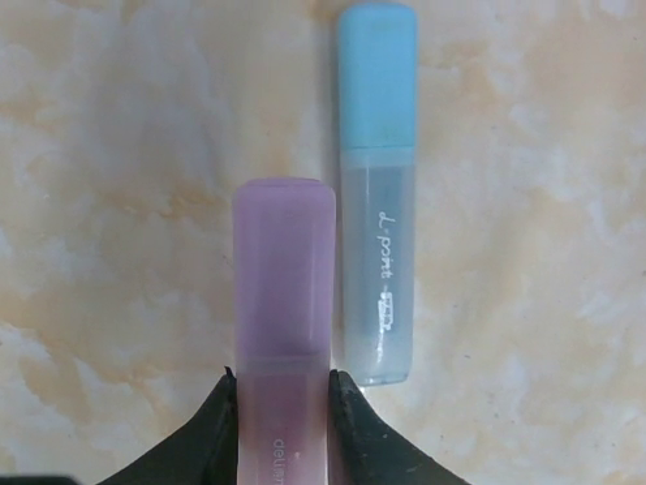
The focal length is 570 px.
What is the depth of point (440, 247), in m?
0.198
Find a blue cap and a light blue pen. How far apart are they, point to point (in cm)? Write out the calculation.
Blue cap: at (391, 117), depth ≈ 16.6 cm
Light blue pen: at (377, 38), depth ≈ 16.0 cm
Gap across the image ≈ 2.1 cm
Depth gap = 16.6 − 16.0 = 0.6 cm
Straight-line distance = √(gap across the image² + depth gap²) = √(2.1² + 0.6²) = 2.2 cm
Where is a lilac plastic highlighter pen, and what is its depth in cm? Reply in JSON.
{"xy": [284, 207], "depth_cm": 12.5}
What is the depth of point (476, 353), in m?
0.211
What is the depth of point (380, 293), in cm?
18.1
